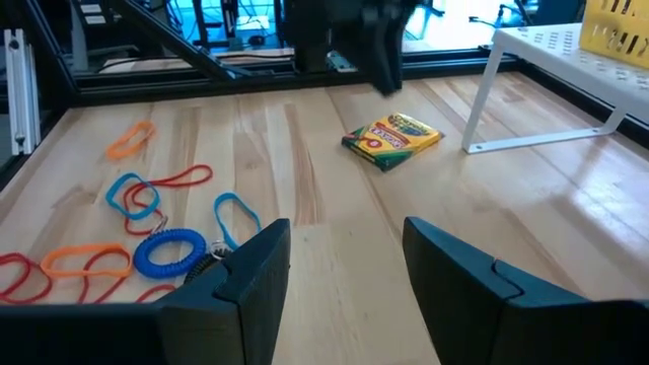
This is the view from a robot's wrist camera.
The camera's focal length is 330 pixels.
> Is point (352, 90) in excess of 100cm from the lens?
no
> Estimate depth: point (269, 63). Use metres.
0.526m
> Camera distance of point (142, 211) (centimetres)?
30.5cm
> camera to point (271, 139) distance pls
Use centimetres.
40.4cm
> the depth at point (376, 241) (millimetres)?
286mm
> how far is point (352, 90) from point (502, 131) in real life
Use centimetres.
21.8cm
